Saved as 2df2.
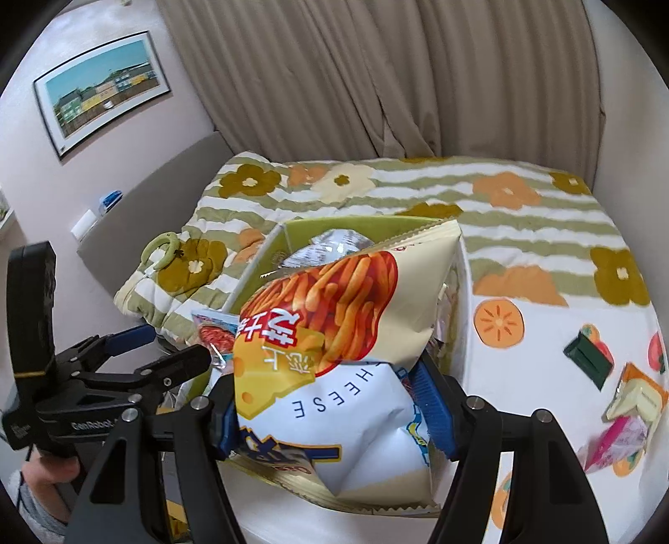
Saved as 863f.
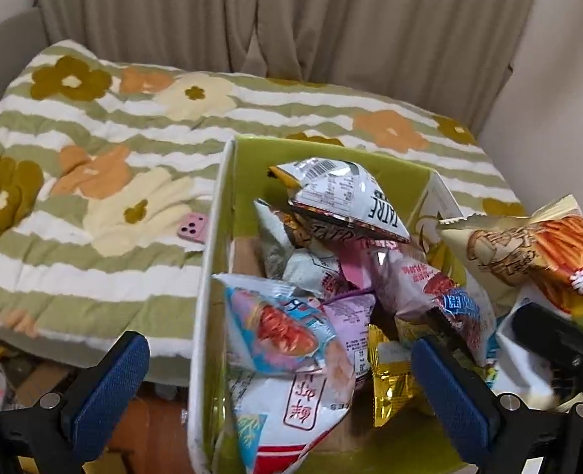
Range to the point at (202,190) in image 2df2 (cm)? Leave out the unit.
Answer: 106.3
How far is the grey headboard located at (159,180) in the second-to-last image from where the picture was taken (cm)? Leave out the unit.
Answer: 87.4
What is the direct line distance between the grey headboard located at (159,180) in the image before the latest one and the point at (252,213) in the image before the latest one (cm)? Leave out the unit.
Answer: 50.9
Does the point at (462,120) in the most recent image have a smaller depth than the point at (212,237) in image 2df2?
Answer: no
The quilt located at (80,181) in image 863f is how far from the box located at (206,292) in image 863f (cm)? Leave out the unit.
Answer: 62.1
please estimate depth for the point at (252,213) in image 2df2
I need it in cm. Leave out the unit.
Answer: 90.5
